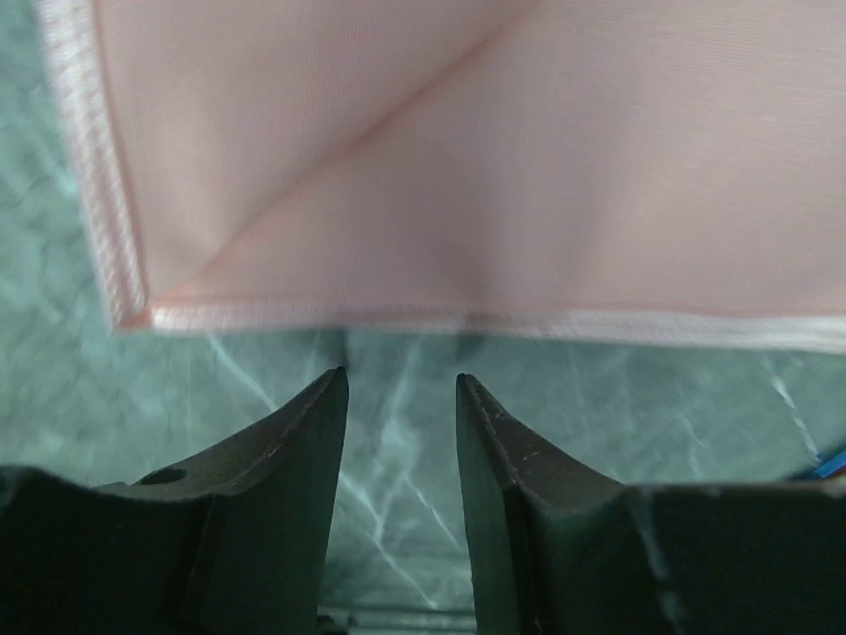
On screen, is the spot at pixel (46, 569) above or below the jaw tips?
The spot at pixel (46, 569) appears below the jaw tips in the photo.
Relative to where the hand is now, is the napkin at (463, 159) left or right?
Hmm, right.
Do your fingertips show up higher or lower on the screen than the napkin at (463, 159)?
In the photo, the fingertips appear lower than the napkin at (463, 159).
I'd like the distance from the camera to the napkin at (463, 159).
It's 4.7 inches away.
